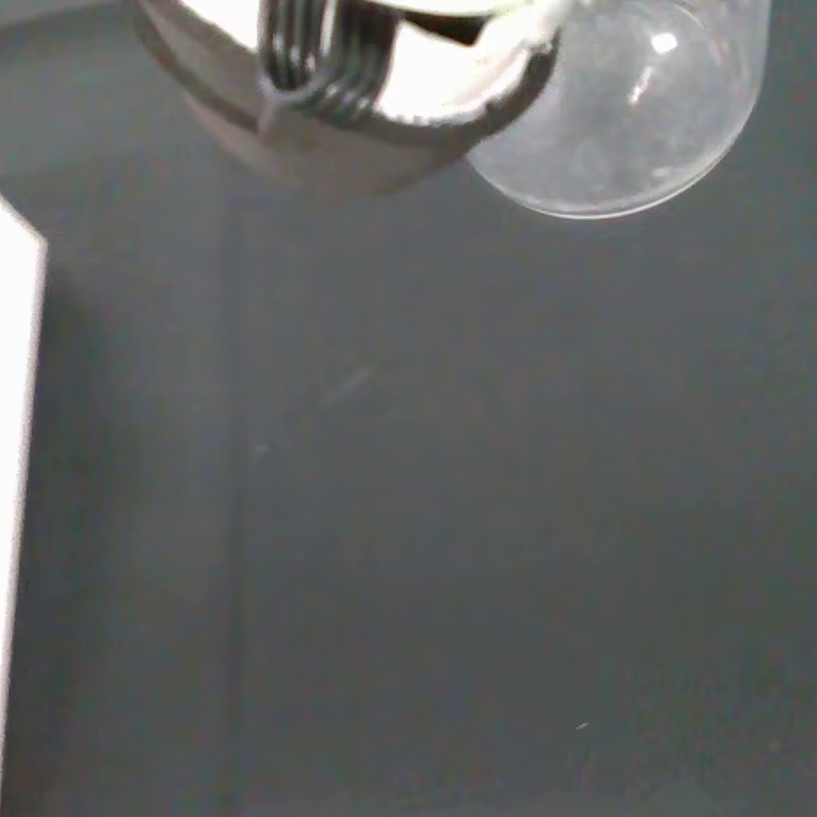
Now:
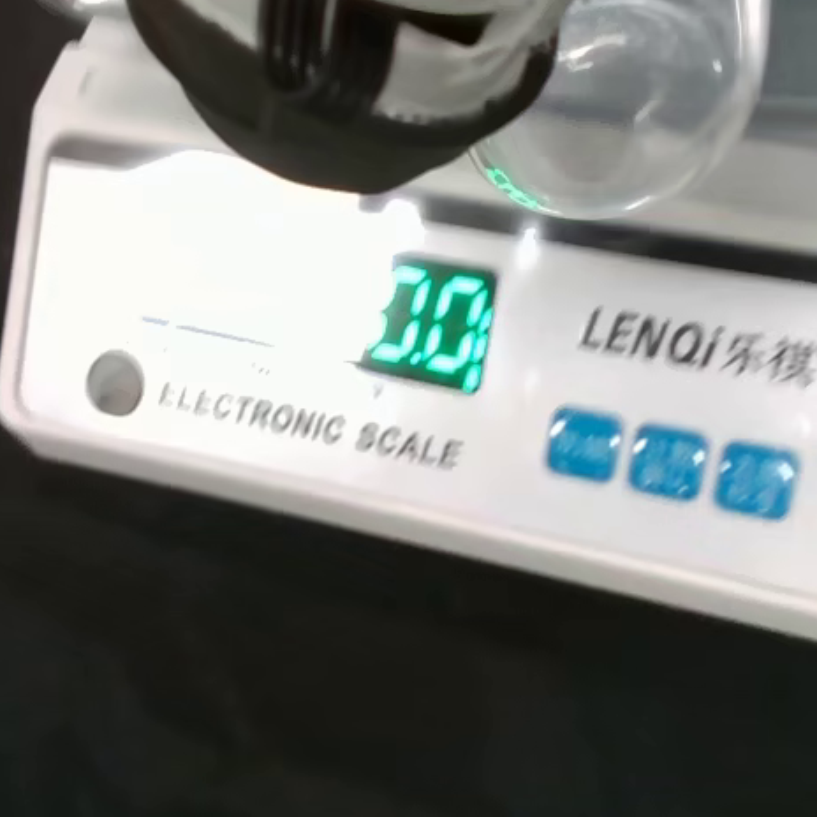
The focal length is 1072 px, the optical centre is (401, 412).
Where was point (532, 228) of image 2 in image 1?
out of view
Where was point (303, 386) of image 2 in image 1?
out of view
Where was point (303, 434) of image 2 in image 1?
out of view
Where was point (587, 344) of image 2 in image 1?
out of view
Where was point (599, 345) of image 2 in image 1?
out of view
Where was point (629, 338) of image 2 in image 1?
out of view
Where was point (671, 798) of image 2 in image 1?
out of view
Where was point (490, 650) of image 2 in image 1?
out of view
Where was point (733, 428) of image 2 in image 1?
out of view
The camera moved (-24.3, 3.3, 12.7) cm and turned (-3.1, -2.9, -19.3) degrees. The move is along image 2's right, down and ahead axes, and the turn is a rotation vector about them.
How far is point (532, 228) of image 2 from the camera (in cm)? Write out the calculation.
Same point in image 1: out of view, so can't triangulate
Estimated depth ≈ 21.1 cm
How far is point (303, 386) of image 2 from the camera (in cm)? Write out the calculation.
Same point in image 1: out of view, so can't triangulate
Estimated depth ≈ 22.4 cm
